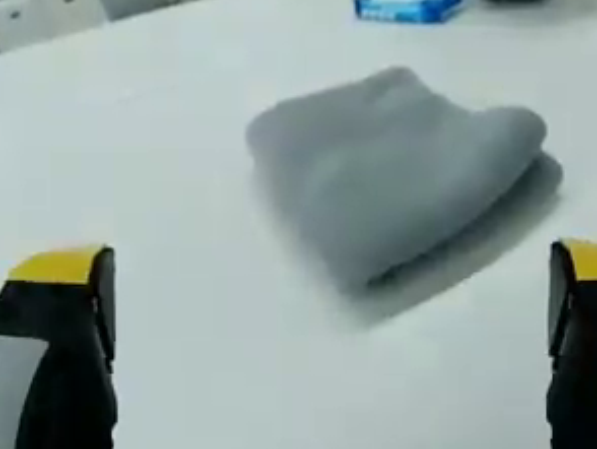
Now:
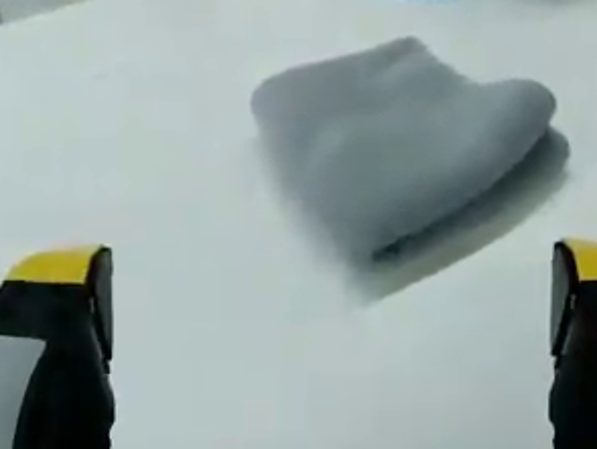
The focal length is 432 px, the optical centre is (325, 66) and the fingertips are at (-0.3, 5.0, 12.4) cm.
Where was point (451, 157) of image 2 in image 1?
[443, 185]
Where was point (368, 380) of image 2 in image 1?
[365, 403]
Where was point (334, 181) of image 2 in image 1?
[328, 211]
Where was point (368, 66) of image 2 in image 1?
[360, 96]
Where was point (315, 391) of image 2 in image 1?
[313, 413]
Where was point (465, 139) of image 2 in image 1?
[456, 167]
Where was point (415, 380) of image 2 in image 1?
[411, 403]
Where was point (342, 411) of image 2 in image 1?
[340, 432]
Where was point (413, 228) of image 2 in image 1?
[407, 256]
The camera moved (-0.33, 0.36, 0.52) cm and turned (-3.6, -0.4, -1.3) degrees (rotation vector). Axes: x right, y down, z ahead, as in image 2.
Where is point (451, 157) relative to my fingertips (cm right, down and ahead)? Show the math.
Same point in image 1: (443, 185)
Lens distortion: small
With the camera's turn undone = (443, 185) rotated by (3.6, 0.4, 1.3) degrees = (442, 159)
Shift in x = 442 - 451 = -9 px, too small to triangulate
Estimated depth: about 24.2 cm
Right of the camera: about 7.4 cm
Down from the camera: about 5.3 cm
From the fingertips = (right, down, depth) - fingertips = (7.4, 5.3, 24.2) - (-0.3, 5.0, 12.4) = (7.7, 0.3, 11.8) cm
If I closed now, would that point be between the fingertips? no
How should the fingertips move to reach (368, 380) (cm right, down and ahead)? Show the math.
Same point in image 1: (365, 403)
Lens distortion: too large to triangulate
Estimated depth: about 15.1 cm
Right of the camera: about 1.9 cm
Down from the camera: about 13.7 cm
From the fingertips = (right, down, depth) - fingertips = (1.9, 13.7, 15.1) - (-0.3, 5.0, 12.4) = (2.2, 8.7, 2.7) cm
If I closed now, would that point be between the fingertips? no
